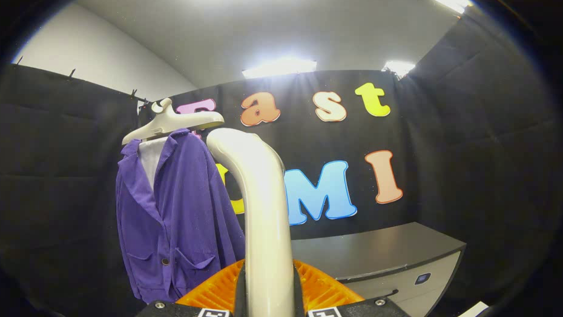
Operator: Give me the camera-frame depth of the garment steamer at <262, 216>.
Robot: 12.2 centimetres
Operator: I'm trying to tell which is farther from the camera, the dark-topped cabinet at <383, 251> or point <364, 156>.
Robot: point <364, 156>
